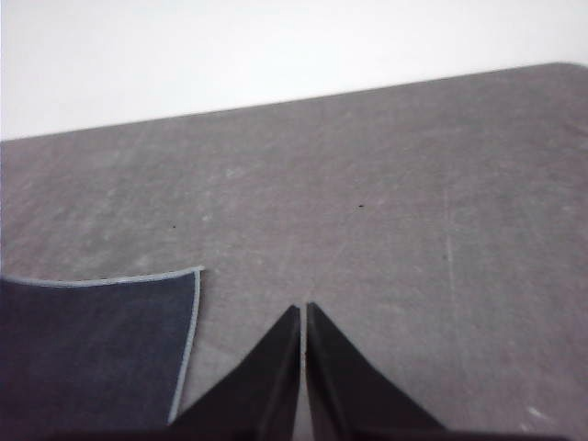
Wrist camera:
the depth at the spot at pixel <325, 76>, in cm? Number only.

67.7

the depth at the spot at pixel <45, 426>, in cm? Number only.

33.9

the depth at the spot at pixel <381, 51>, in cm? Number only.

65.1

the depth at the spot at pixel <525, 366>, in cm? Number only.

31.7

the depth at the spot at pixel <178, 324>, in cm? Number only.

39.5

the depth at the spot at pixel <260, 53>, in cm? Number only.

65.5

